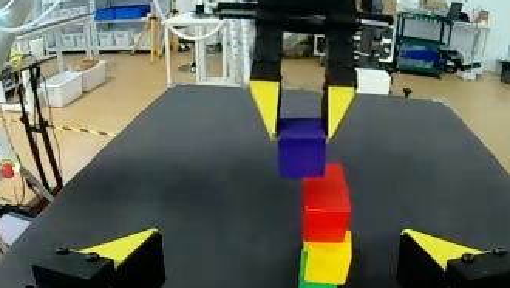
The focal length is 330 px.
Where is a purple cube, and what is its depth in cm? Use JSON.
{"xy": [300, 147], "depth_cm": 20.5}
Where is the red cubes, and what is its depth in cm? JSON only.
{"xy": [326, 206], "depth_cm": 21.1}
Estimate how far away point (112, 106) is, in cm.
254.2
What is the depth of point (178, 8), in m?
4.24
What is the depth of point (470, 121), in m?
2.62
